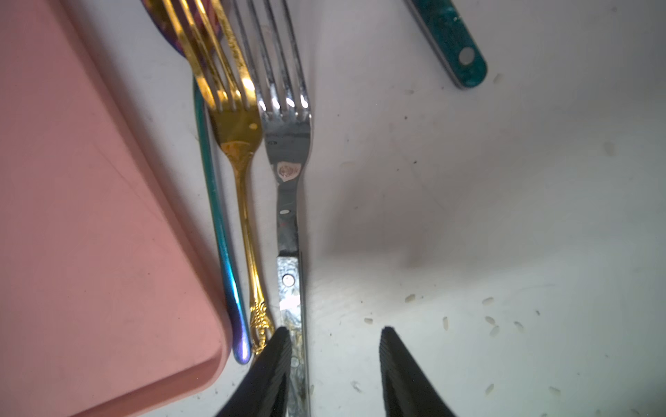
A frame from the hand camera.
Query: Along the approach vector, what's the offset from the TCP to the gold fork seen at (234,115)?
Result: Still 58 millimetres.
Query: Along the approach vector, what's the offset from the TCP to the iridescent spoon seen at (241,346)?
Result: Still 25 millimetres.
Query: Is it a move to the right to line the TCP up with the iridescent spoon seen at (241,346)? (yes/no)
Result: No
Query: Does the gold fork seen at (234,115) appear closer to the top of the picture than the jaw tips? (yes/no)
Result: Yes.
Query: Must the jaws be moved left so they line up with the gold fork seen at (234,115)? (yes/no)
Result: Yes
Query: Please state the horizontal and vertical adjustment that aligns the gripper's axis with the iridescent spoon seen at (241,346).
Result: Move the gripper 55 millimetres to the left and 41 millimetres down.
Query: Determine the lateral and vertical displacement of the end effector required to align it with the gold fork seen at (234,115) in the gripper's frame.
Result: The alignment correction needed for the gold fork seen at (234,115) in the gripper's own frame is 50 millimetres to the left and 74 millimetres up.
